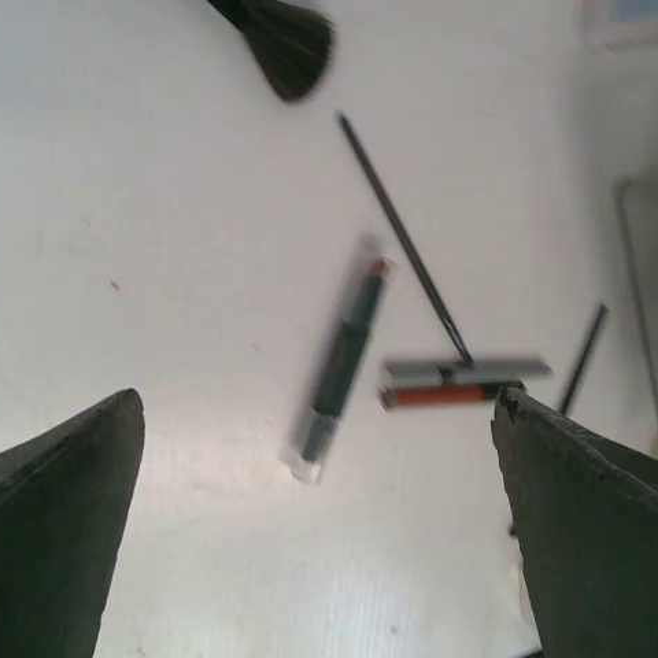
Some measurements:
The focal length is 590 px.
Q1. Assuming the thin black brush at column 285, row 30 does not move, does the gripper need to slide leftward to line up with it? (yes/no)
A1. Yes.

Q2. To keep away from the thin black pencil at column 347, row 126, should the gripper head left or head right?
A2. Left.

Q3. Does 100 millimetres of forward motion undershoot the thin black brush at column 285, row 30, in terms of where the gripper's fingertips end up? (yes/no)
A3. Yes.

